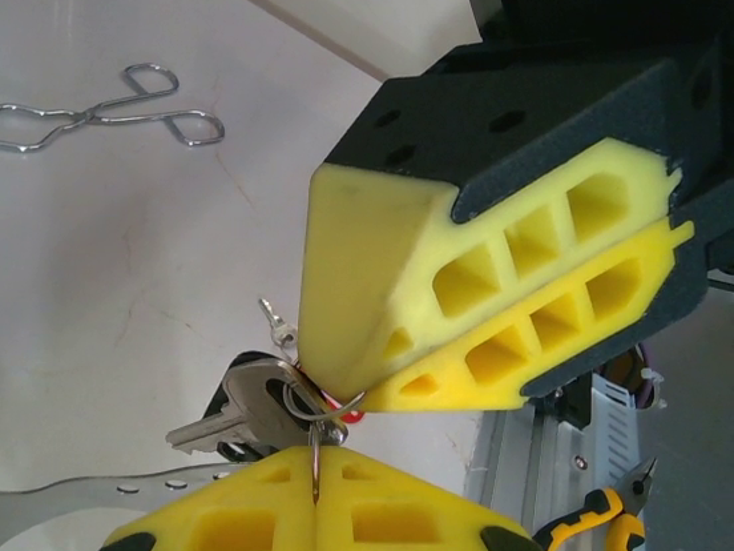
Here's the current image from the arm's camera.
the keys at (x=245, y=413) ahead of fingertips along the gripper's axis ... 1.9 centimetres
end effector lateral offset to the keys at (x=245, y=413) ... left: 1.5 centimetres
